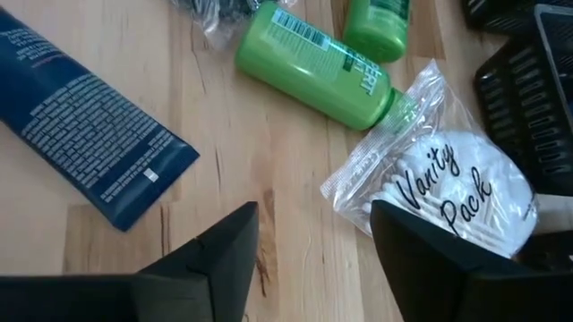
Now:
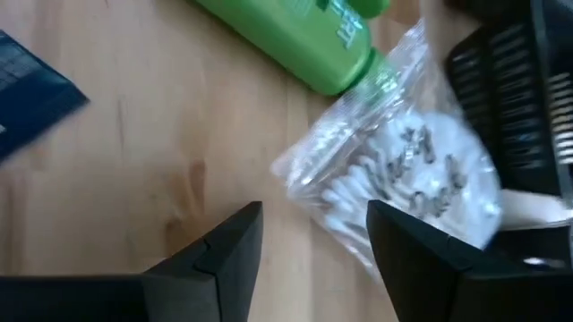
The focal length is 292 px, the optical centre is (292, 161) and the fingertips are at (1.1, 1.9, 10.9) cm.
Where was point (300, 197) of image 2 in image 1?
[344, 210]
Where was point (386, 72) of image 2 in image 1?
[405, 107]
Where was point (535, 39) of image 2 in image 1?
[547, 58]
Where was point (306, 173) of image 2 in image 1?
[347, 191]
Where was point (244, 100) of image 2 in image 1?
[298, 141]
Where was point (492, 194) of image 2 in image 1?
[524, 199]
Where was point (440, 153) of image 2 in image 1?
[464, 166]
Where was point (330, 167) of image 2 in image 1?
[366, 185]
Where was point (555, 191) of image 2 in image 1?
out of view
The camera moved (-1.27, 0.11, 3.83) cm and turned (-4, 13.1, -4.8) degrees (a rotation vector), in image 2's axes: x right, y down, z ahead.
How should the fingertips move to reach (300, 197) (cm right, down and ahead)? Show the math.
In image 1: (344, 210)
Lens distortion: small
Without the rotation = (344, 210) rotated by (4, -13.1, 4.8) degrees = (273, 190)
Parallax in x = 273 - 300 = -27 px
Pixels from centre = 273 - 292 = -19 px
Depth = (focal length × move right - pixels from centre × move ahead) / parallax = (292 × (-1.27) - (-19) × 3.83) / (-27) = (-370.84 - (-72.77)) / (-27) = -298.07 / (-27) = 11.0 cm
Right of the camera = (x - centre x) × depth / focal length = (300 - 292) × 11.0 / 292 = 0.3 cm
Down from the camera = (y - centre y) × depth / focal length = (197 - 161) × 11.0 / 292 = 1.4 cm
From the fingertips = (right, down, depth) - fingertips = (0.3, 1.4, 11.0) - (1.1, 1.9, 10.9) = (-0.8, -0.5, 0.1) cm
Is that point where the fingertips would close? yes
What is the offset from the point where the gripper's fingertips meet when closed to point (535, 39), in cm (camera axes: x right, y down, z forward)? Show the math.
In image 1: (547, 58)
Lens distortion: small
Without the rotation = (547, 58) rotated by (4, -13.1, 4.8) degrees = (459, 69)
Parallax in x = 459 - 535 = -76 px
Pixels from centre = 459 - 292 = 167 px
Depth = (focal length × move right - pixels from centre × move ahead) / parallax = (292 × (-1.27) - 167 × 3.83) / (-76) = (-370.84 - 639.61) / (-76) = -1010.45 / (-76) = 13.3 cm
Right of the camera = (x - centre x) × depth / focal length = (535 - 292) × 13.3 / 292 = 11.1 cm
Down from the camera = (y - centre y) × depth / focal length = (39 - 161) × 13.3 / 292 = -5.6 cm
From the fingertips = (right, down, depth) - fingertips = (11.1, -5.6, 13.3) - (1.1, 1.9, 10.9) = (10.0, -7.5, 2.4) cm
Is that point where the fingertips would close? no
